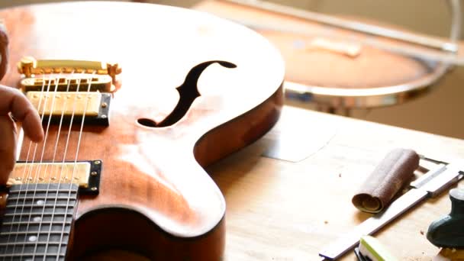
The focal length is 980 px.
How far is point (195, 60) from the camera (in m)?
0.996
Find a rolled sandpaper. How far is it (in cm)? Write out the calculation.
Position in the image: (386, 180)
Edge pixels: (359, 209), (414, 151)
Apparent span = sqrt((414 - 359)**2 + (209 - 151)**2) = 80 px
True span ~ 7.3 cm
Depth = focal length * true span / apparent span = 980 * 7.3 / 80 = 89.4 cm
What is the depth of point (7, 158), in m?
0.802
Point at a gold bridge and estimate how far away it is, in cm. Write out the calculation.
Position in the image: (71, 75)
Edge pixels: (17, 70), (119, 73)
Apparent span = sqrt((119 - 17)**2 + (73 - 70)**2) = 102 px
True span ~ 9.9 cm
Depth = focal length * true span / apparent span = 980 * 9.9 / 102 = 95.1 cm
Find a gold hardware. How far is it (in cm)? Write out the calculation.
Position in the image: (66, 67)
Edge pixels: (17, 66), (121, 69)
Apparent span = sqrt((121 - 17)**2 + (69 - 66)**2) = 104 px
True span ~ 10.2 cm
Depth = focal length * true span / apparent span = 980 * 10.2 / 104 = 96.1 cm
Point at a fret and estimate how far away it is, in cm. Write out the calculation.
Position in the image: (39, 204)
Edge pixels: (6, 206), (75, 203)
Apparent span = sqrt((75 - 6)**2 + (206 - 203)**2) = 69 px
True span ~ 5.5 cm
Depth = focal length * true span / apparent span = 980 * 5.5 / 69 = 78.1 cm
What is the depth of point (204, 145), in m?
0.902
